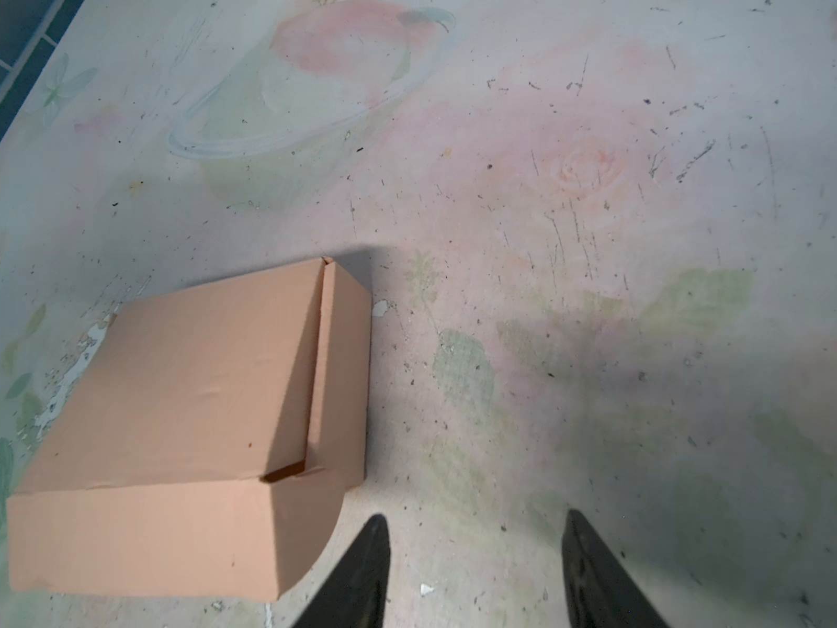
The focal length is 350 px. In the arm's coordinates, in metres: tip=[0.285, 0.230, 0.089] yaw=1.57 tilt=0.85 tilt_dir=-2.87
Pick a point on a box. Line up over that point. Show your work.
Box: pixel (198, 463)
Going straight down, the gripper lands at: (516, 501)
Offset right in the picture ≈ -0.117 m
Offset up in the picture ≈ 0.016 m
Picture right, in the arm's axes = (cos(yaw), sin(yaw)) = (cos(1.57), sin(1.57)) = (0.001, 1.000)
Picture up, in the arm's axes = (-sin(yaw), cos(yaw)) = (-1.000, 0.001)
Move = offset right × picture right + offset up × picture up = -0.117 × (0.001, 1.000) + 0.016 × (-1.000, 0.001) = (-0.016, -0.117) m
Target = tip + move = (0.285, 0.230) + (-0.016, -0.117) = (0.269, 0.113) m
Distance to move = √((-0.016)² + (-0.117)²) = 0.118 m
Lined up before the move (within 0.02 m)? 0.118 ≥ 0.02, so no
